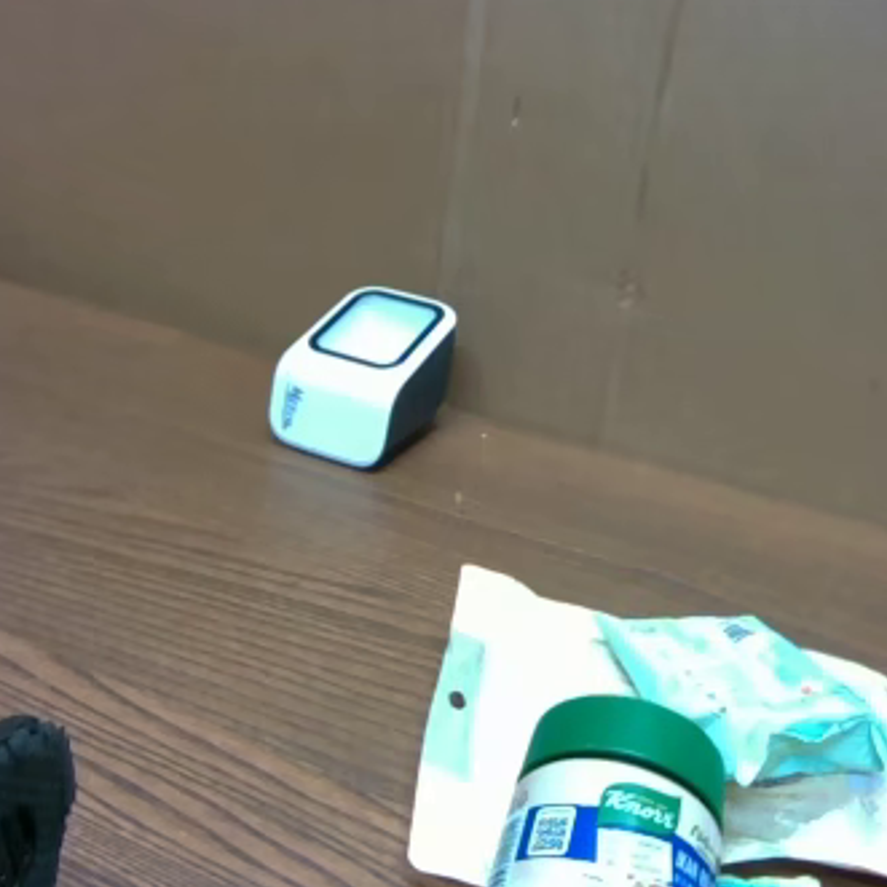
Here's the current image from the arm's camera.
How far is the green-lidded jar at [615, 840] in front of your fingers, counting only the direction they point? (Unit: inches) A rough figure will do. 4 inches.
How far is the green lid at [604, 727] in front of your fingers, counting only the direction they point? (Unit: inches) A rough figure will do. 5 inches.
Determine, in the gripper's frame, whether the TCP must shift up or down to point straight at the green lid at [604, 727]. Move down.
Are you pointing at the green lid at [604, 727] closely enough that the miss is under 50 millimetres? No.
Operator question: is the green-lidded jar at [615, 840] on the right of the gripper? Yes.
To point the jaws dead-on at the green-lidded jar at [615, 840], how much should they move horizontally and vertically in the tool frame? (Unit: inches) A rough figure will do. Right by 1 inch / down by 5 inches.
